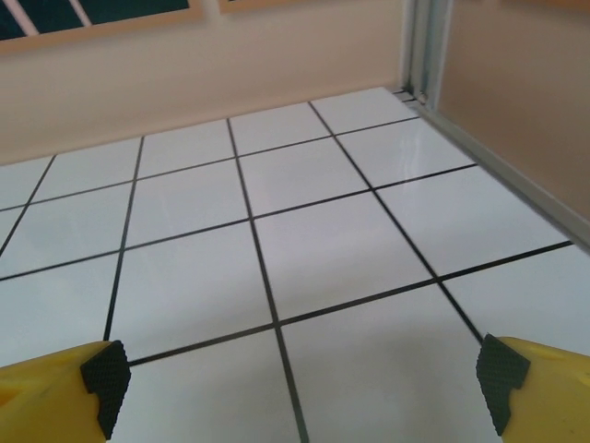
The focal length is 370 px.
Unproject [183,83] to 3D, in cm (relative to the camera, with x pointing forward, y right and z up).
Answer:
(43.2, -13.2, 16.9)

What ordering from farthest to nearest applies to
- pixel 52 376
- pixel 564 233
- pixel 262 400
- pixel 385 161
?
pixel 385 161 > pixel 564 233 > pixel 262 400 > pixel 52 376

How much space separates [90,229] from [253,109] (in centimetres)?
25.5

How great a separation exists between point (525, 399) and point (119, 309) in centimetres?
22.4

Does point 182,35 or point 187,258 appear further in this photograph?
point 182,35

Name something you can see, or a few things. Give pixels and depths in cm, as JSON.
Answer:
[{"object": "back wall", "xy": [184, 83], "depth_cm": 43.3}]

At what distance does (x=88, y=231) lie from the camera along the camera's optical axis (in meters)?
0.297

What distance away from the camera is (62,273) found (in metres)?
0.262

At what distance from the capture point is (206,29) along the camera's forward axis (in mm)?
407

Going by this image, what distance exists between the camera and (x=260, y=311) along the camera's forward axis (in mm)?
218

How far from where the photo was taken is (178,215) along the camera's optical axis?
11.82 inches

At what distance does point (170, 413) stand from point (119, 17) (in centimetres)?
39.5

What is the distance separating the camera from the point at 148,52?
406mm

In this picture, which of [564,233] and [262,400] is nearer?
[262,400]

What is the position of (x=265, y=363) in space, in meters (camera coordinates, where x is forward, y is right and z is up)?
(0.192, -0.016, -0.073)

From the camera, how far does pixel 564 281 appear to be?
0.208 meters

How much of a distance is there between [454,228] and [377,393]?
0.132 m

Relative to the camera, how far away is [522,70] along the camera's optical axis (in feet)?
1.062
